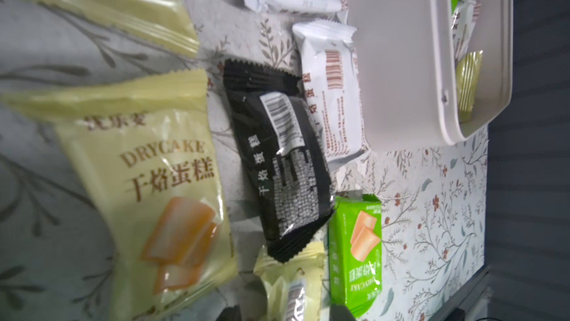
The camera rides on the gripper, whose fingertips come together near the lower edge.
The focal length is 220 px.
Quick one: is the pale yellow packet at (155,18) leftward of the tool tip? yes
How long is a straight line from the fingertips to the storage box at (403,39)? The fingertips are 158 millimetres from the storage box at (403,39).
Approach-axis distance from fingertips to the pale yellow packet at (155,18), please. 27 millimetres or so.
